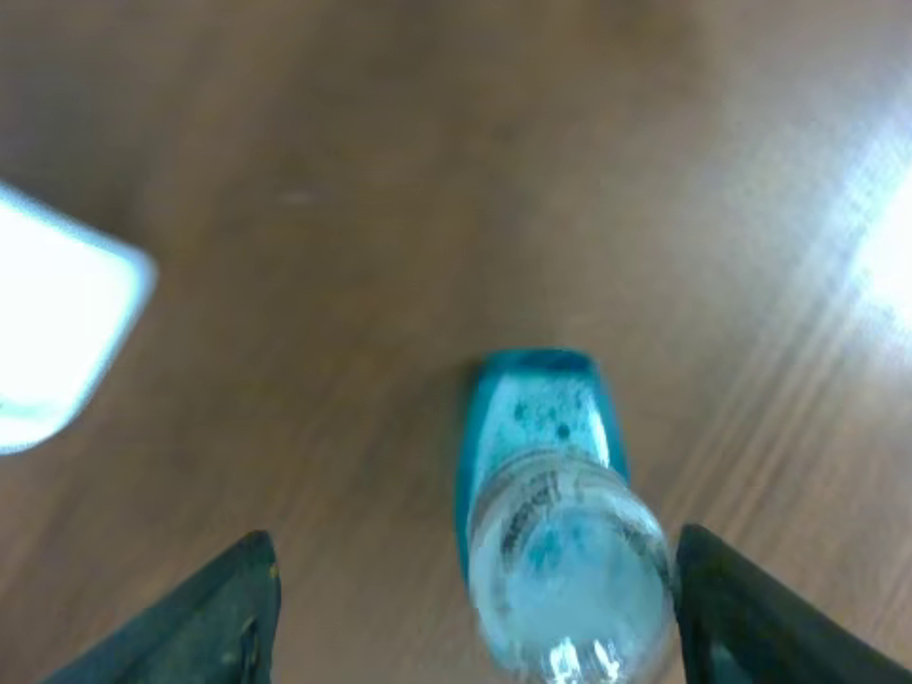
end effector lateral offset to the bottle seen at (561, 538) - Right 1.3 centimetres
